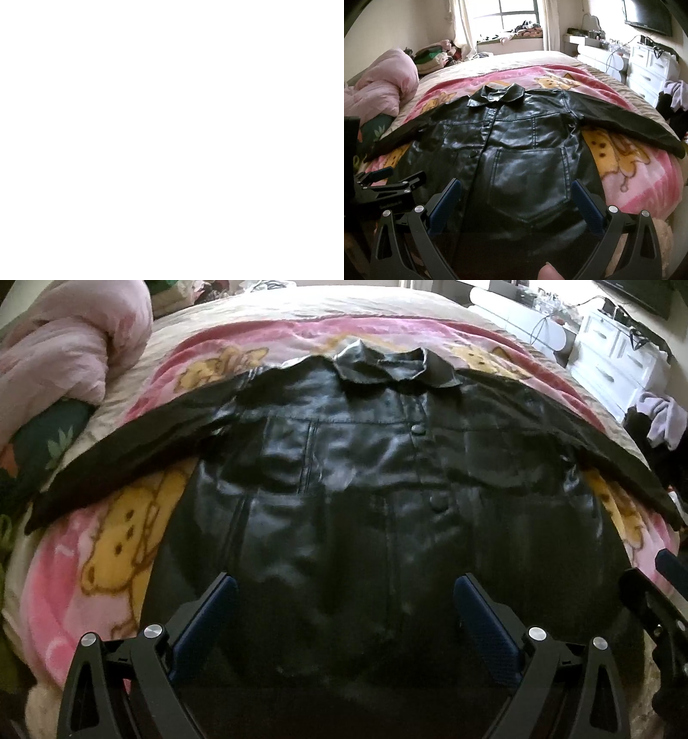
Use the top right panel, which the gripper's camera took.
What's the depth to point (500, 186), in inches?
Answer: 8.1 in from the camera.
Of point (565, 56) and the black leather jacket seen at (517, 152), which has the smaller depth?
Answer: Should be the black leather jacket seen at (517, 152).
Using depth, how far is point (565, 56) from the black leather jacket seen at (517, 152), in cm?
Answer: Roughly 130.1 cm in a straight line.
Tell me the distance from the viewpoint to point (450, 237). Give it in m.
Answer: That's 0.146 m.
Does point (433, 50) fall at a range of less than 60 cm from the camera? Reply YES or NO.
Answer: NO
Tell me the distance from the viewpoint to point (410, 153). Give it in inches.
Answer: About 11.4 in.
